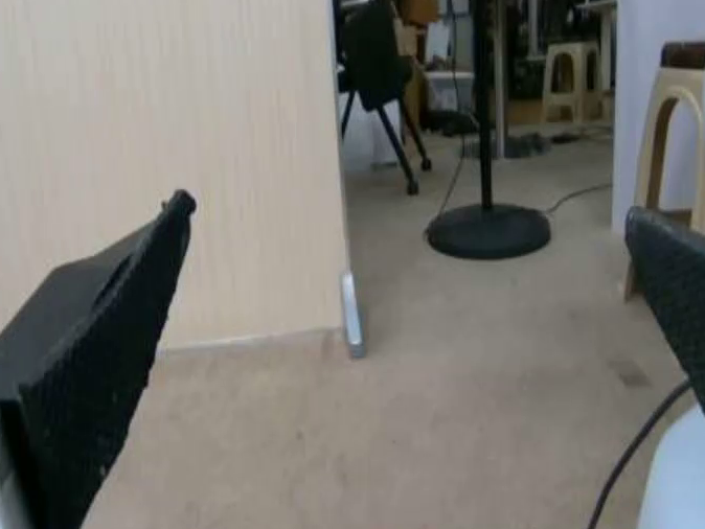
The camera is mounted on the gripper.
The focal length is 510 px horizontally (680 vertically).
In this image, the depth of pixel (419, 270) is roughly 1.5 meters.
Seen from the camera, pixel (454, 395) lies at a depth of 1.0 meters.
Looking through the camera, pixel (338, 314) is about 1.3 meters away.
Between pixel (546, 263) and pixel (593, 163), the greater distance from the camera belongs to pixel (593, 163).
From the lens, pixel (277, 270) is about 1.2 meters away.
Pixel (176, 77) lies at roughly 1.1 meters from the camera.
